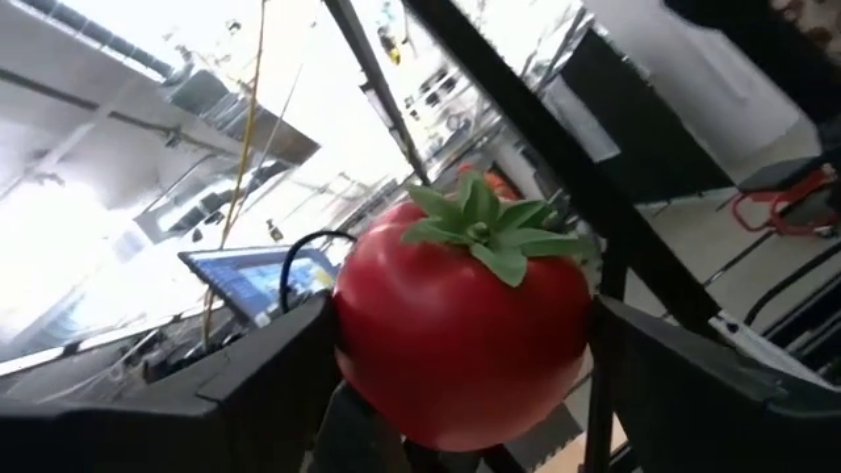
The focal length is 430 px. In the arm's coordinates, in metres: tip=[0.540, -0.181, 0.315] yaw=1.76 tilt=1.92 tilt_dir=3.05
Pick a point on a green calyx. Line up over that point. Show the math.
Green calyx: at (477, 222)
Where the gripper would land: (463, 314)
Gap right in the image ~ 0.016 m
Gap up in the image ~ -0.009 m (measured parallel to the ground, though from here the point appears above the landing spot)
Image right, in the arm's axes = (cos(yaw), sin(yaw)) = (cos(1.76), sin(1.76)) = (-0.188, 0.982)
Image up, in the arm's axes = (-sin(yaw), cos(yaw)) = (-0.982, -0.188)
Move = gap right * image right + gap up * image up = 0.016 * (-0.188, 0.982) + (-0.009) * (-0.982, -0.188) = (0.006, 0.017) m
Goal = tip + move = (0.540, -0.181) + (0.006, 0.017) = (0.546, -0.164) m
Length of the move = sqrt(0.006**2 + 0.017**2) = 0.018 m
Lined up before the move (within 0.02 m)? 0.018 < 0.02, so yes
